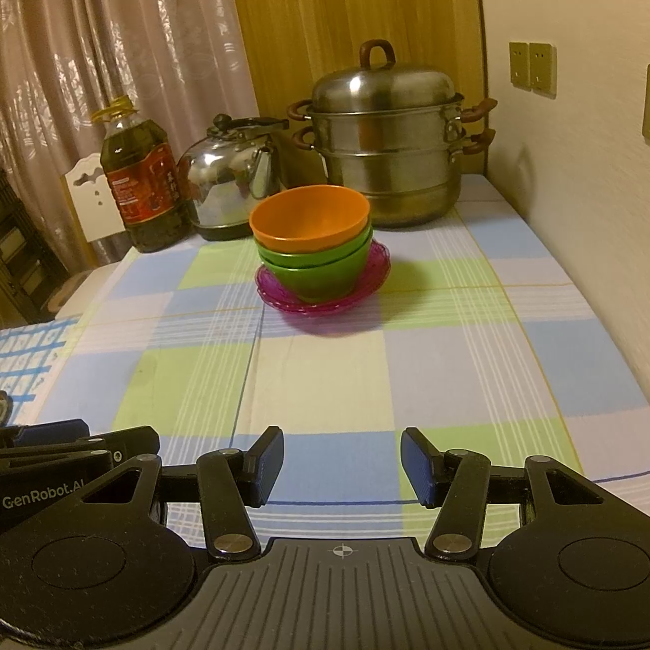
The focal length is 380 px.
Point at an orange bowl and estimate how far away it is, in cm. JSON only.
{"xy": [311, 217], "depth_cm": 50.2}
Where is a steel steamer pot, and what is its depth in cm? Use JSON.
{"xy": [391, 138], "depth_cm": 51.7}
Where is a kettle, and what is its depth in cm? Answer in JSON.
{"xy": [227, 172], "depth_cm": 63.4}
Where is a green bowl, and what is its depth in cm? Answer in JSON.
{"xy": [333, 280], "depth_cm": 44.5}
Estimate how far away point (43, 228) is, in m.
1.701
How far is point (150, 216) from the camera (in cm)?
67.9
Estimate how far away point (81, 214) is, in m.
1.362
